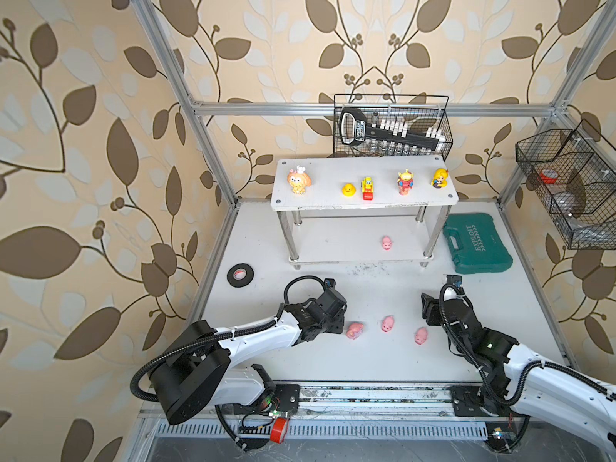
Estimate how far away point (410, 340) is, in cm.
85.1
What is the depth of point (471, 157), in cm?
109.4
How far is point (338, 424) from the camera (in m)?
0.719
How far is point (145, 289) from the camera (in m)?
0.755
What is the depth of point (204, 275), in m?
1.054
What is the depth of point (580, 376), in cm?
48.8
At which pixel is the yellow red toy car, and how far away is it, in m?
(367, 184), 0.750 m
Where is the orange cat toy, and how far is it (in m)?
(298, 181), 0.722 m
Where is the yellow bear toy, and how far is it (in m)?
(439, 180), 0.761 m
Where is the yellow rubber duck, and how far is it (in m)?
(349, 189), 0.739 m
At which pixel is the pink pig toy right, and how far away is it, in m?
(386, 243), 0.976 m
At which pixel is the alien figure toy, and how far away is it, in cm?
(405, 181), 71.7 cm
